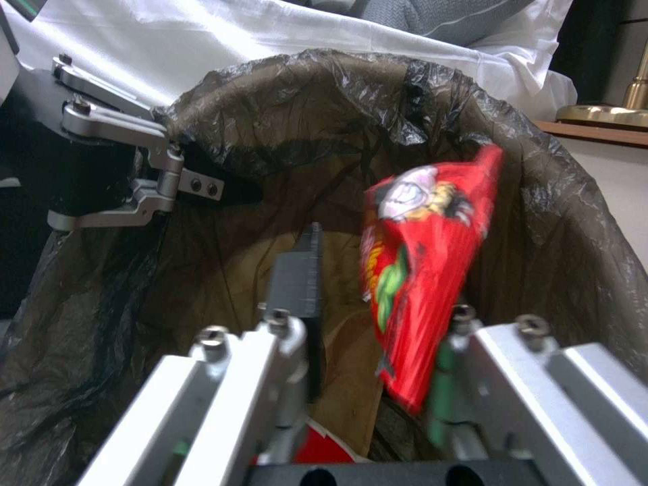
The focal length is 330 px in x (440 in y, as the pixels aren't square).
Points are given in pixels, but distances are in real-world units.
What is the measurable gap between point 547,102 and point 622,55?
0.223 m

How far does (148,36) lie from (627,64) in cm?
89.1

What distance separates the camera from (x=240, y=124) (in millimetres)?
178

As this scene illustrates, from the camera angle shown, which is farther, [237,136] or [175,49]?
[175,49]

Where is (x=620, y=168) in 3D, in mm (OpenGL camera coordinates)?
(470, 89, -512)

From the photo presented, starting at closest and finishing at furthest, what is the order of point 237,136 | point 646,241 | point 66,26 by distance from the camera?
point 237,136
point 66,26
point 646,241

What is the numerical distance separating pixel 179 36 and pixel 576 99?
0.743 meters

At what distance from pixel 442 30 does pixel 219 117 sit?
1.812 ft

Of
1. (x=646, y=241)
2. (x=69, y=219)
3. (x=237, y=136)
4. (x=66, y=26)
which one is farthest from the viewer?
(x=646, y=241)

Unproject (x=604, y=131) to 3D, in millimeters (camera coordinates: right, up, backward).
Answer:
(454, 135, -523)

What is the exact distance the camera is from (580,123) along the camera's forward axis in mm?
585

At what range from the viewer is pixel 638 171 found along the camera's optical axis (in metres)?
0.495

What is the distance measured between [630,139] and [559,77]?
18.5 centimetres

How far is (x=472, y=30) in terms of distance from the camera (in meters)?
0.599

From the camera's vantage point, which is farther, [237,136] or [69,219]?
[237,136]

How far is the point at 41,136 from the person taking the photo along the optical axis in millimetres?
132

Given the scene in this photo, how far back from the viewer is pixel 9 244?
0.348 meters

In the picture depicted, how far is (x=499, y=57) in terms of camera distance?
1.900ft

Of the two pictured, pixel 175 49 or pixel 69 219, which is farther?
pixel 175 49

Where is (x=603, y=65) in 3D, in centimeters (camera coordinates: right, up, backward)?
(59.9, 28.6, -69.2)

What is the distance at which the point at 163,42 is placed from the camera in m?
0.352

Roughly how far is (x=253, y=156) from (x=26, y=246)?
33.5 centimetres

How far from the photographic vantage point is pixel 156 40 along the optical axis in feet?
1.147
